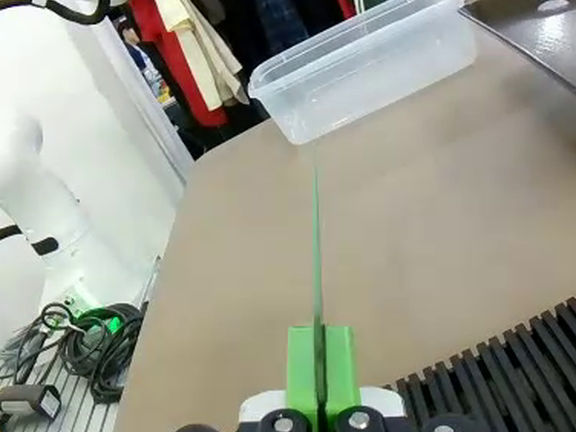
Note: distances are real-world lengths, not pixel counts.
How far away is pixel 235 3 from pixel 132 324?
4.572 ft

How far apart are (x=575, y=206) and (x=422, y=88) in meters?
0.407

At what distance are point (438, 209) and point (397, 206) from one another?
0.048 metres

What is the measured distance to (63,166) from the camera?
6.365ft

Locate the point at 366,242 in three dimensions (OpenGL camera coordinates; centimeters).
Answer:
(6.7, -2.3, -46.7)

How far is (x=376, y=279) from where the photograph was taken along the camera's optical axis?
0.414 metres

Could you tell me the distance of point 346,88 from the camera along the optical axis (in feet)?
2.331

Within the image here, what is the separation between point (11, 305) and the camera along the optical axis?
210.6 centimetres

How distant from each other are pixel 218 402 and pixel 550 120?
39.3 cm

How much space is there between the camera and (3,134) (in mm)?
789

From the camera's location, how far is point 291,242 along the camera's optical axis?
0.535 metres

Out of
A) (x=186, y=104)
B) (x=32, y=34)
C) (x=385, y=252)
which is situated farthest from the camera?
(x=186, y=104)

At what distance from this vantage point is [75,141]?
6.273 ft

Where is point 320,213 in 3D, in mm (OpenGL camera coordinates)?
(33, 2, -558)

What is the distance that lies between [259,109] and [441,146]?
1640mm

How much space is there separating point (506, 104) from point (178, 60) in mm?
1708

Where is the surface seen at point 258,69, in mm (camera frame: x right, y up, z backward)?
(-49, 232, -857)

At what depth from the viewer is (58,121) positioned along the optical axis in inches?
73.89

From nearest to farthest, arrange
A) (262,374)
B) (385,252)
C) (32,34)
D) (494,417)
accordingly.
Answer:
(494,417)
(262,374)
(385,252)
(32,34)

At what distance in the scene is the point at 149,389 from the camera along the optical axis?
0.431m

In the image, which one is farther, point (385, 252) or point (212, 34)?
point (212, 34)

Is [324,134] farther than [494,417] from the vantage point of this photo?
Yes

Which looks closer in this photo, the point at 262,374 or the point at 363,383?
the point at 363,383
